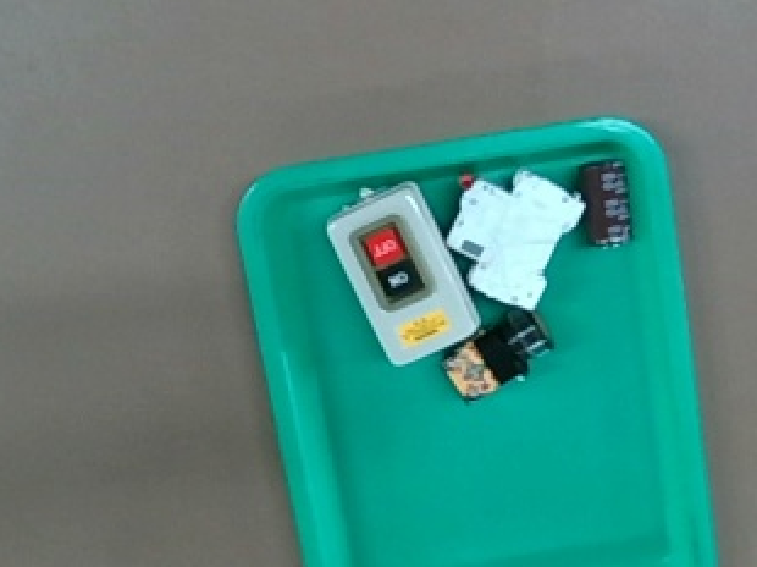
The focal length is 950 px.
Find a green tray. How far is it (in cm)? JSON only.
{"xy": [509, 556], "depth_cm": 64.0}
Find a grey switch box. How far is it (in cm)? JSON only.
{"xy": [391, 274], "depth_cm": 55.4}
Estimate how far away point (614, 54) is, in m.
0.589
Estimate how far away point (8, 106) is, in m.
0.585
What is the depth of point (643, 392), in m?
0.623
